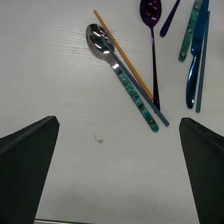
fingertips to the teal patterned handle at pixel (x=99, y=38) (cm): 24.6
